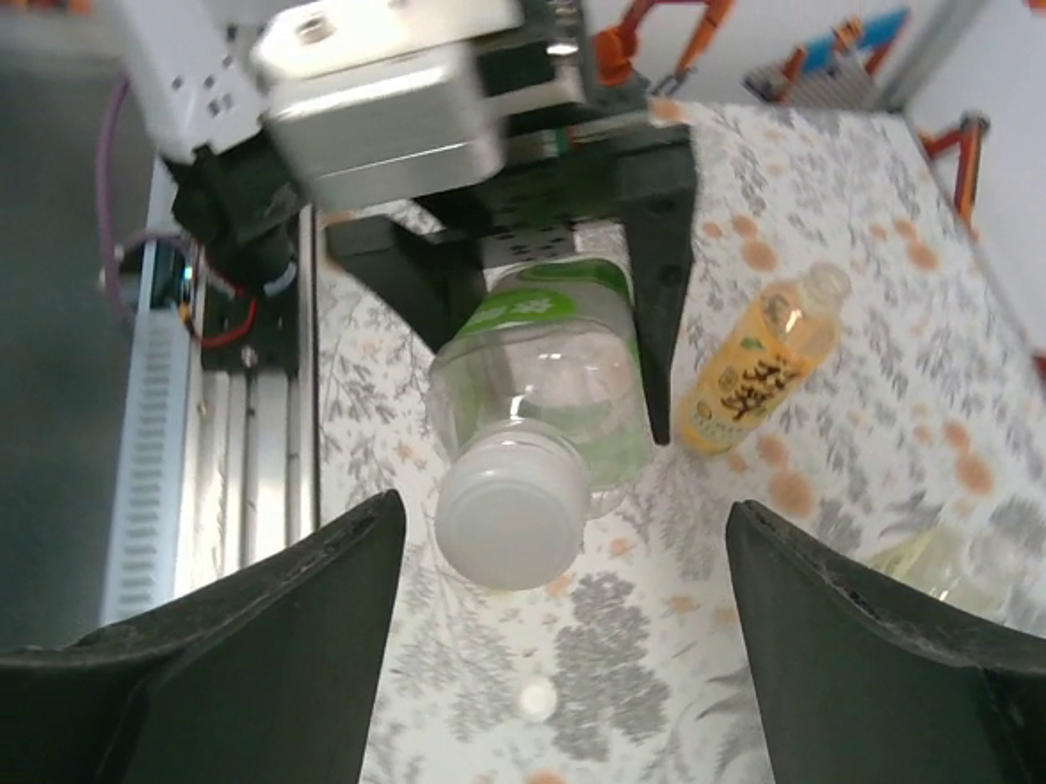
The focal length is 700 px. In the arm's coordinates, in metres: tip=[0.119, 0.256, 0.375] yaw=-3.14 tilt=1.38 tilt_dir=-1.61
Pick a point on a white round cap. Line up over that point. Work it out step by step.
White round cap: at (509, 520)
Going straight down, the gripper lands at: (563, 515)
Gap right in the image ≈ -0.011 m
Gap up in the image ≈ -0.001 m
Image right, in the arm's axes = (cos(yaw), sin(yaw)) = (cos(-3.14), sin(-3.14)) = (-1.000, -0.002)
Image up, in the arm's axes = (-sin(yaw), cos(yaw)) = (0.002, -1.000)
Move = gap right * image right + gap up * image up = -0.011 * (-1.000, -0.002) + (-0.001) * (0.002, -1.000) = (0.011, 0.001) m
Goal = tip + move = (0.119, 0.256) + (0.011, 0.001) = (0.130, 0.257) m
Length of the move = sqrt(0.011^2 + 0.001^2) = 0.011 m
Lined up before the move (within 0.02 m)? 0.011 < 0.02, so yes
